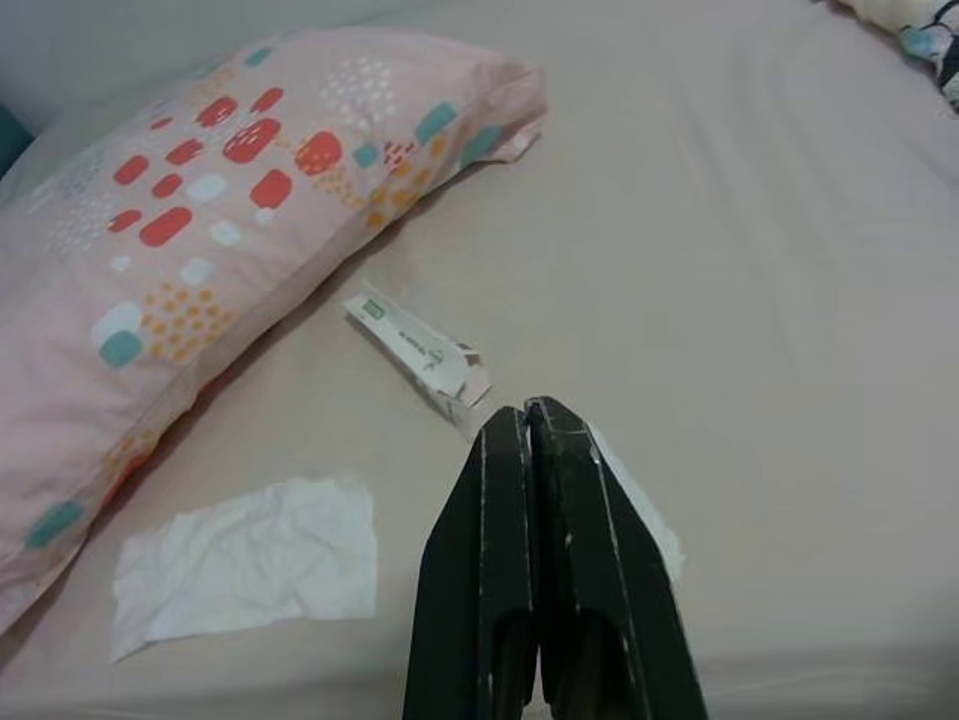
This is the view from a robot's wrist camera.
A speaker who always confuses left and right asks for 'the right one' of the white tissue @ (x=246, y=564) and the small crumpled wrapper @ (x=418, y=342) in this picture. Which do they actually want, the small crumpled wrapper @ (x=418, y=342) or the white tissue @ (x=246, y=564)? the white tissue
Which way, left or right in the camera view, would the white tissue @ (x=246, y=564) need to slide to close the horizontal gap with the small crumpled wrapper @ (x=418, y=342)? right
